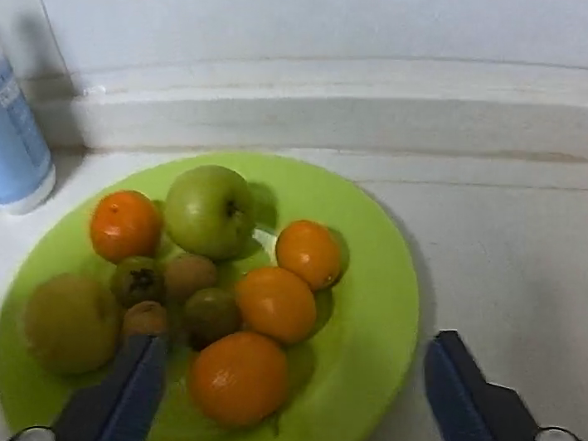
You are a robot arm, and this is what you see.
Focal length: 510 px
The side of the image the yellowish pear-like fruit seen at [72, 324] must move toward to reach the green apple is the right.
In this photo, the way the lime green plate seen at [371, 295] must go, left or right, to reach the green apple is left.
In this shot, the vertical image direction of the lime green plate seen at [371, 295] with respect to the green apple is down.
